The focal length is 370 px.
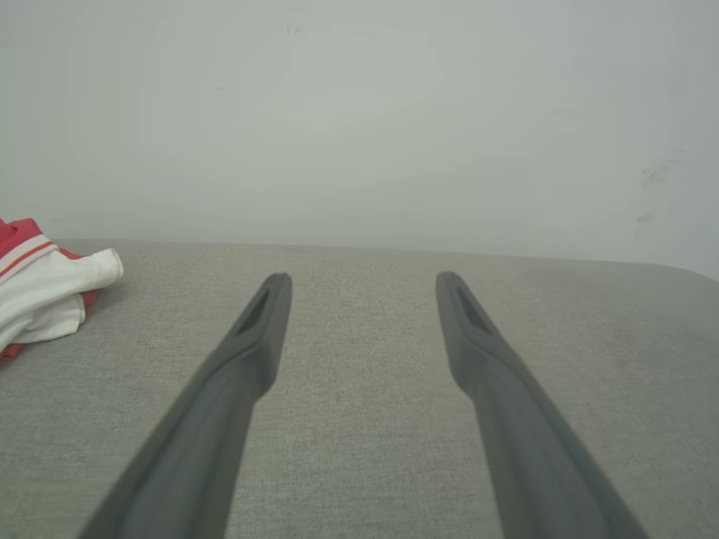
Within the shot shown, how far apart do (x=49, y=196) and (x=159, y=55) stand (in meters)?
0.289

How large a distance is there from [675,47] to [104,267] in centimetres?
88.7

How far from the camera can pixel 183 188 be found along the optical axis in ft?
1.948

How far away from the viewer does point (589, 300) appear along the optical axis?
16.10 inches

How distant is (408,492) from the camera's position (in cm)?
20.4

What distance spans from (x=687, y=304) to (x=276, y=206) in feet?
2.002

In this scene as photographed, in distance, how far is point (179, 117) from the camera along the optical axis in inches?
21.34

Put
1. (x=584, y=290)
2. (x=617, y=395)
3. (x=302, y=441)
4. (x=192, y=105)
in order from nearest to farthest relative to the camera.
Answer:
(x=302, y=441) < (x=617, y=395) < (x=584, y=290) < (x=192, y=105)

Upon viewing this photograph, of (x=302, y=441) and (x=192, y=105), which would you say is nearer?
(x=302, y=441)

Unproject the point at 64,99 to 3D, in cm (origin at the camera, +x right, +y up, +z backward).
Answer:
(-42.0, 24.3, -51.2)

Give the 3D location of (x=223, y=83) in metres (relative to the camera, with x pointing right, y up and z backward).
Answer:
(-0.198, 0.271, -0.526)

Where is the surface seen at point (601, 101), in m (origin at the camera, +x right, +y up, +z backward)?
(0.423, 0.295, -0.599)

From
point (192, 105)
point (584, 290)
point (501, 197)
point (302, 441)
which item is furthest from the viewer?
point (501, 197)

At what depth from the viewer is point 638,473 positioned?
225 mm

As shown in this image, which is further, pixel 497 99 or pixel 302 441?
pixel 497 99

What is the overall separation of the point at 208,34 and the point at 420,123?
0.333m

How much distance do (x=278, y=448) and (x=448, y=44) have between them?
1.894ft

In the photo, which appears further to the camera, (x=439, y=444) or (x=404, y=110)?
(x=404, y=110)

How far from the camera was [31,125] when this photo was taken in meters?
0.523

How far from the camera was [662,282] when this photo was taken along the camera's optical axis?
495 mm

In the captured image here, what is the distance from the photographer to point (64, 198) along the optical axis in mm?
580

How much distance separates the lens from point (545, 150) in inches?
24.89

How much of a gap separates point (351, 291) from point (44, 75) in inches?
21.03
